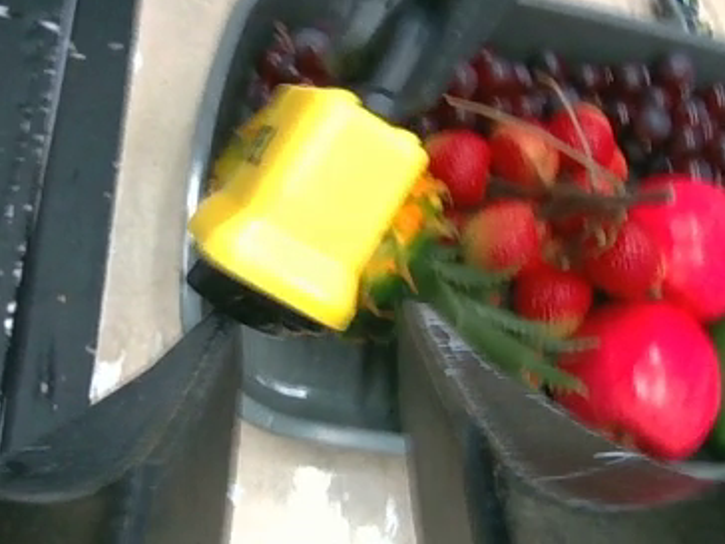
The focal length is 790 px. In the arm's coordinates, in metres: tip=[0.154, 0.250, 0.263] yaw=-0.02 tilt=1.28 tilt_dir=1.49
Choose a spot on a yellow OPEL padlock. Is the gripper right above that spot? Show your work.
Yellow OPEL padlock: at (311, 182)
Where the gripper would land: (323, 319)
Offset right in the picture: about -0.007 m
Offset up in the picture: about 0.014 m
Picture right, in the arm's axes = (cos(yaw), sin(yaw)) = (cos(-0.02), sin(-0.02)) = (1.000, -0.020)
Picture up, in the arm's axes = (-sin(yaw), cos(yaw)) = (0.020, 1.000)
Move = offset right * picture right + offset up * picture up = -0.007 * (1.000, -0.020) + 0.014 * (0.020, 1.000) = (-0.007, 0.014) m
Target = tip + move = (0.154, 0.250) + (-0.007, 0.014) = (0.147, 0.264) m
Distance to move = sqrt((-0.007)^2 + 0.014^2) = 0.016 m
Lined up (within 0.02 m)? 0.016 < 0.02, so yes
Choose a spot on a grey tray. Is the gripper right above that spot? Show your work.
Grey tray: at (325, 391)
Where the gripper would land: (323, 319)
Offset right in the picture: about 0.051 m
Offset up in the picture: about 0.035 m (measured in the arm's xy plane; from this camera angle, the point appears below the landing spot)
Picture right, in the arm's axes = (cos(yaw), sin(yaw)) = (cos(-0.02), sin(-0.02)) = (1.000, -0.020)
Picture up, in the arm's axes = (-sin(yaw), cos(yaw)) = (0.020, 1.000)
Move = offset right * picture right + offset up * picture up = 0.051 * (1.000, -0.020) + 0.035 * (0.020, 1.000) = (0.052, 0.034) m
Target = tip + move = (0.154, 0.250) + (0.052, 0.034) = (0.206, 0.284) m
Distance to move = sqrt(0.052^2 + 0.034^2) = 0.062 m
Lined up (within 0.02 m)? 0.062 >= 0.02, so no
